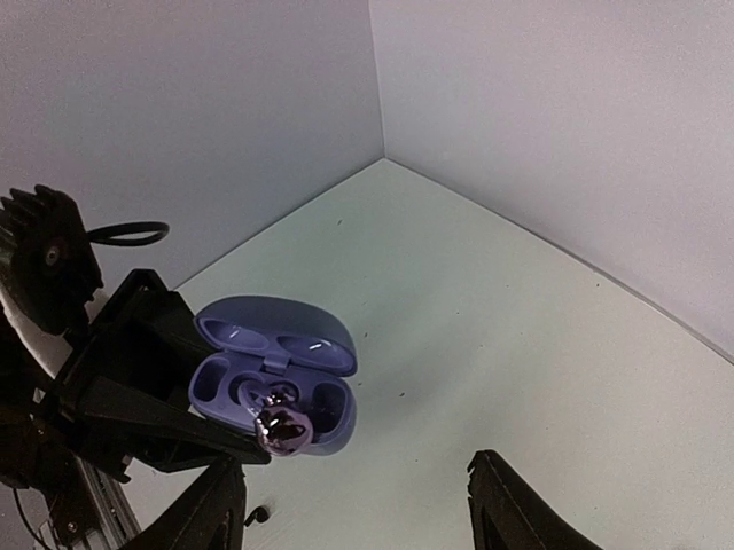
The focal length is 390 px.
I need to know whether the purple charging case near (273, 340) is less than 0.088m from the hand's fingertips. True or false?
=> True
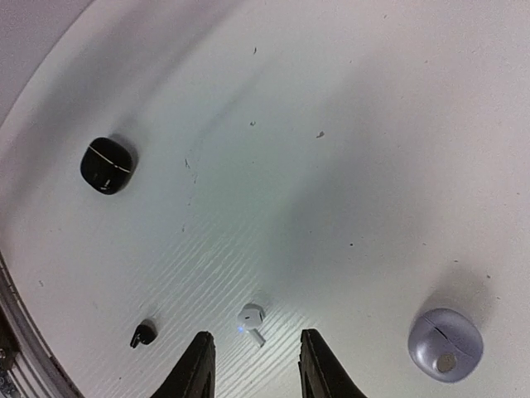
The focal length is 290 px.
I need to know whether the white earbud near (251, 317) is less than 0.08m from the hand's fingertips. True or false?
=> False
